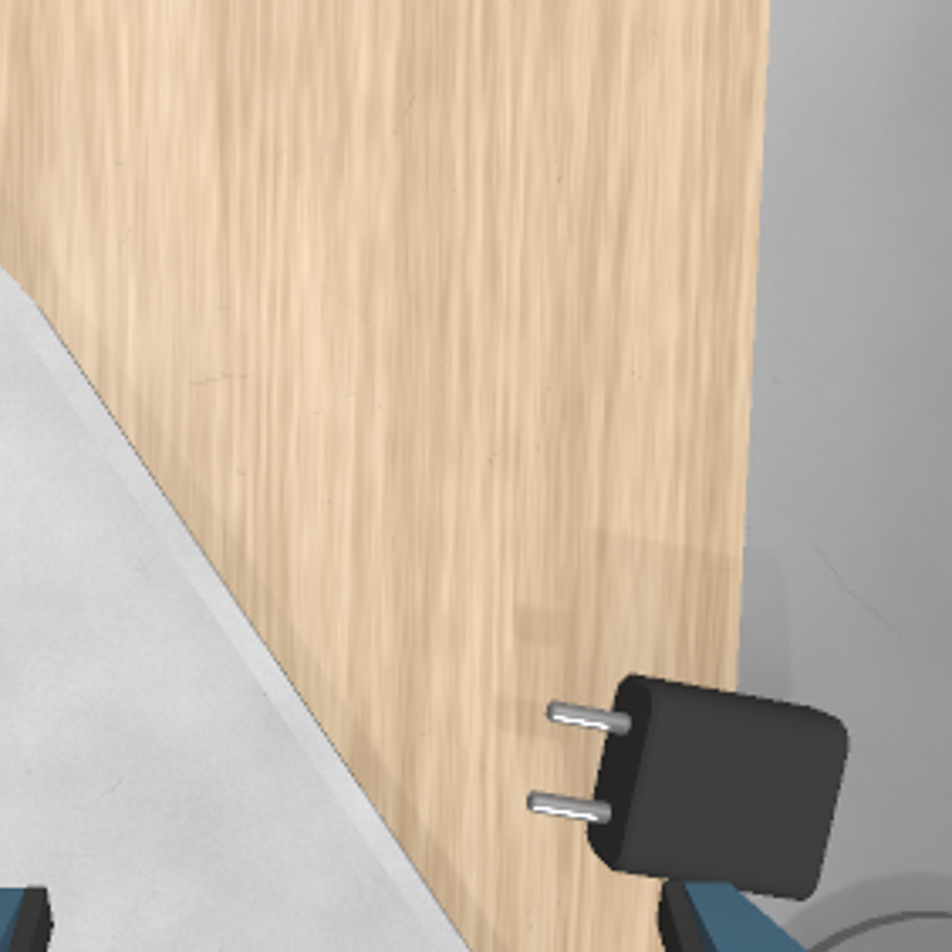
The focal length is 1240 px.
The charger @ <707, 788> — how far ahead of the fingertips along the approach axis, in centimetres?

About 8.7 cm.

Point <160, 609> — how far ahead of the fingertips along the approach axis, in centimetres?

About 10.4 cm.

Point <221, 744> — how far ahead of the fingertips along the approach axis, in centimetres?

About 9.4 cm.

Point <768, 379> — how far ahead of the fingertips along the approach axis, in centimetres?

About 14.7 cm.

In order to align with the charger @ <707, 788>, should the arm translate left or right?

Right.

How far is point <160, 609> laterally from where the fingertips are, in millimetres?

Left 38 mm.

